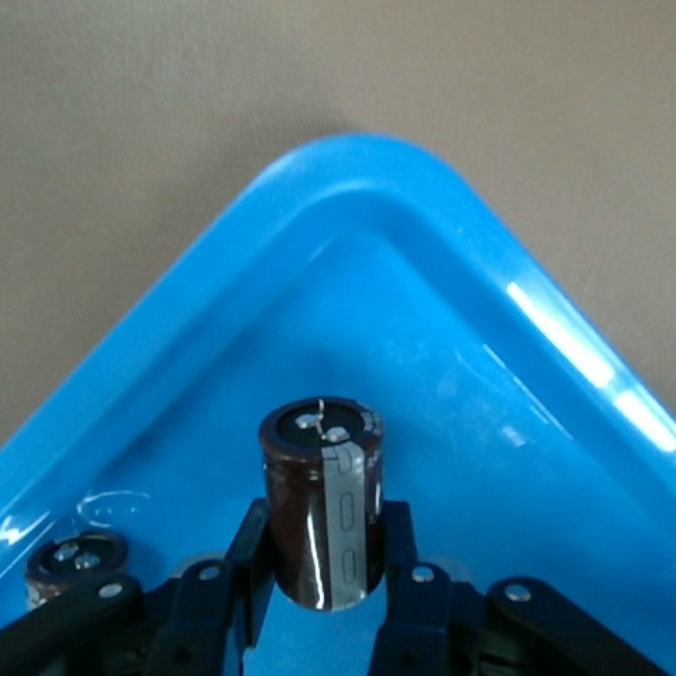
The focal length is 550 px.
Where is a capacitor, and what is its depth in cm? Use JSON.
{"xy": [323, 465], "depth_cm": 12.2}
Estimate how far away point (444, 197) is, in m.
0.133
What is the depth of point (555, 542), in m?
0.187
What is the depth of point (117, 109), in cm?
15.8
